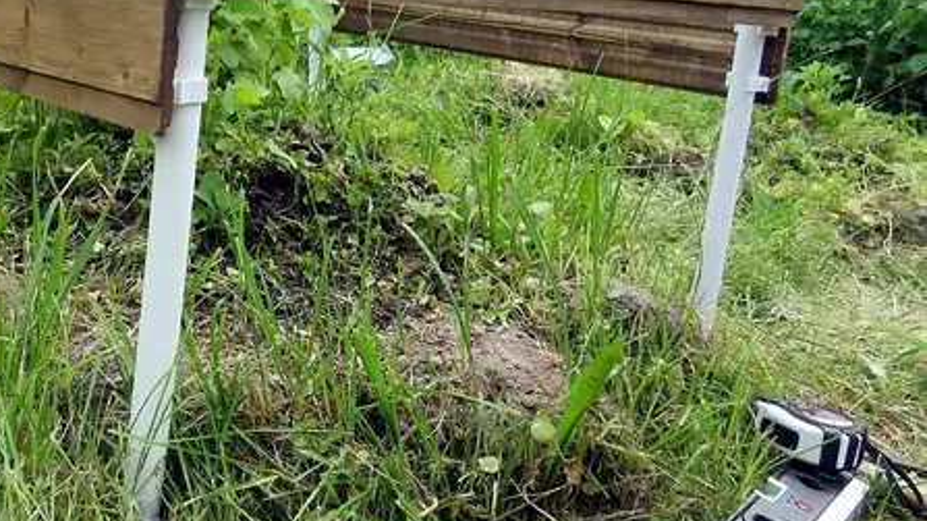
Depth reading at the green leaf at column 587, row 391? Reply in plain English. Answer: The depth of the green leaf at column 587, row 391 is 99.7 centimetres.
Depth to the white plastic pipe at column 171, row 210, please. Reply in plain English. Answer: In this image, the depth of the white plastic pipe at column 171, row 210 is roughly 90.5 centimetres.
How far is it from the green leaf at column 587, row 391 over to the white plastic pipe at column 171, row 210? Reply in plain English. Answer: Measured point to point, the green leaf at column 587, row 391 and the white plastic pipe at column 171, row 210 are 36.1 centimetres apart.
